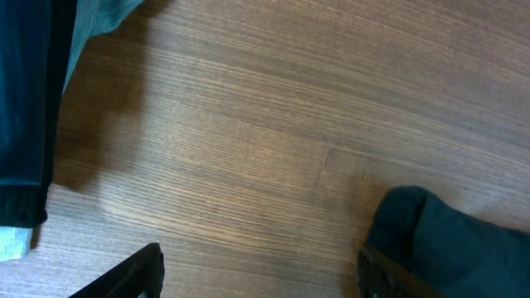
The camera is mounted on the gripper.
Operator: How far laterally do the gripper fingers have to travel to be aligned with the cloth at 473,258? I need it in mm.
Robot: Approximately 177mm right.
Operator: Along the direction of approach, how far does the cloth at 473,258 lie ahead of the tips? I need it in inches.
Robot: Close to 4.0in.
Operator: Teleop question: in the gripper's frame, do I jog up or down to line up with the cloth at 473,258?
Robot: Move the gripper down.
